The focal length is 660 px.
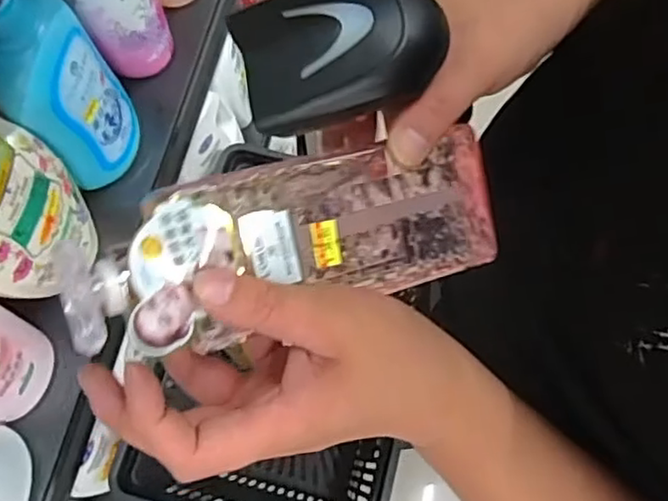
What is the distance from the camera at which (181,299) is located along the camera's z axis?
28.0 cm

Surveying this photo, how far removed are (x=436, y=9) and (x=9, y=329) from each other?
41.0 cm

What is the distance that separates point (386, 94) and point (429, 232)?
8.3cm

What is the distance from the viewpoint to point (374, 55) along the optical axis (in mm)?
293

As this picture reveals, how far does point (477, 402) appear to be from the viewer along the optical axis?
0.298 m

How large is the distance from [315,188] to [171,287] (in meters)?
0.102

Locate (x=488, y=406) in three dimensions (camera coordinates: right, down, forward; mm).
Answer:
(71, 71, 301)

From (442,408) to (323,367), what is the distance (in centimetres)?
5.9

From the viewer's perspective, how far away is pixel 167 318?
276mm

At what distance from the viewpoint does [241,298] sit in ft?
0.906

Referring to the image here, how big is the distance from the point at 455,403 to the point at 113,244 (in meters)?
0.437

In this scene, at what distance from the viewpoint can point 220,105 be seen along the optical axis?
3.033 feet

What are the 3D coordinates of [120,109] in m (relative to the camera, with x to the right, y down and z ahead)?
(-0.198, -0.130, 0.607)

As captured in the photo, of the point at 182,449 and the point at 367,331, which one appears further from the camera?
the point at 367,331

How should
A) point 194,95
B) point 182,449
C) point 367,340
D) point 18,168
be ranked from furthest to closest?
point 194,95 > point 18,168 > point 367,340 > point 182,449

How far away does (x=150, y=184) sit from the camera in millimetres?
656

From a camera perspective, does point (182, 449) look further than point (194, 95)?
No

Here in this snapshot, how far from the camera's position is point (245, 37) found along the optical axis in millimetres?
299

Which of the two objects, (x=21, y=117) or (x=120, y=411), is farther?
(x=21, y=117)

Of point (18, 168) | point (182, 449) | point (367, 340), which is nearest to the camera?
point (182, 449)

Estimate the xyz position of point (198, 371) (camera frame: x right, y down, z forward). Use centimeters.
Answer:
(-6.7, 6.0, 32.5)

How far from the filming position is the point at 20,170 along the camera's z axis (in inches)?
19.27

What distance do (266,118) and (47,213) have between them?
0.311 metres
